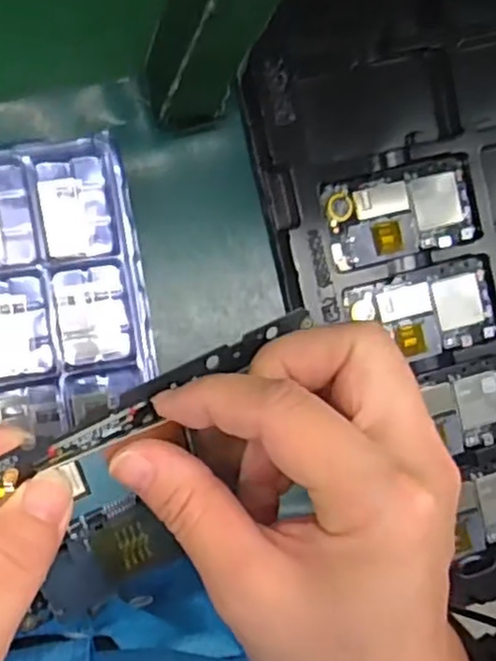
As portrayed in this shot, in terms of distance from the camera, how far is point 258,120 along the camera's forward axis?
22.07 inches

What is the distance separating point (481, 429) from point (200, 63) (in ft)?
1.233

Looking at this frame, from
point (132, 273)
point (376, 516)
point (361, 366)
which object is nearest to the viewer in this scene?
point (376, 516)

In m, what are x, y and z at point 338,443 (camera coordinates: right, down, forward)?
(0.022, 0.028, 0.179)

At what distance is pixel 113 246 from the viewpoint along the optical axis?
16.94 inches

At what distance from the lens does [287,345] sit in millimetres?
206

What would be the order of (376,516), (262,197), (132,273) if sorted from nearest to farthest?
(376,516), (132,273), (262,197)

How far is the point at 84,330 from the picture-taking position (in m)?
0.425

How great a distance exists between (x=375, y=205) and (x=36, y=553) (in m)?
0.459

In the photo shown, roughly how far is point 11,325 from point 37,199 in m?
0.076

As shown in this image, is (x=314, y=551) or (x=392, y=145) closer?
(x=314, y=551)

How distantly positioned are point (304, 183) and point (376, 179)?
0.065 meters

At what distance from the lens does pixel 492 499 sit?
61.6 cm

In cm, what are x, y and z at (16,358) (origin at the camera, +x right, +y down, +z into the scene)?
(-13.8, 1.7, 41.5)

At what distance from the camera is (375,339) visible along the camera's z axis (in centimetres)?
20.0

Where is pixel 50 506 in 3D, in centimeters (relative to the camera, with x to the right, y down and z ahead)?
(-5.6, 5.0, 19.7)

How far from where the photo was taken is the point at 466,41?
2.017 feet

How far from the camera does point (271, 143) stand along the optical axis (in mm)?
558

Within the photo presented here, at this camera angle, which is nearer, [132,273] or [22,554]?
[22,554]

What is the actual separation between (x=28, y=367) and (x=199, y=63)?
0.208 m

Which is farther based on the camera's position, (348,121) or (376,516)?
(348,121)

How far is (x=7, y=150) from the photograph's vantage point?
411mm

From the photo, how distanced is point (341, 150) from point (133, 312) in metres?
0.243
